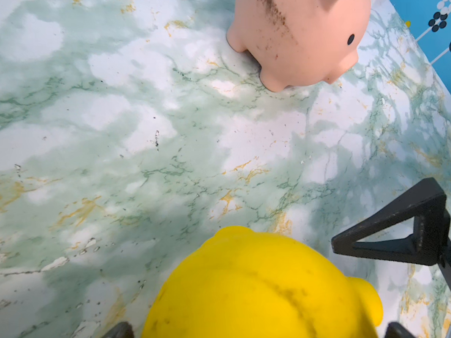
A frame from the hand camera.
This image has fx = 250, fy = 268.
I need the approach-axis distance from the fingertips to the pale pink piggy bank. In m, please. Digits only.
0.158

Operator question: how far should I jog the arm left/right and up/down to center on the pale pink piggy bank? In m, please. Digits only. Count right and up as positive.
[+0.035, +0.109]

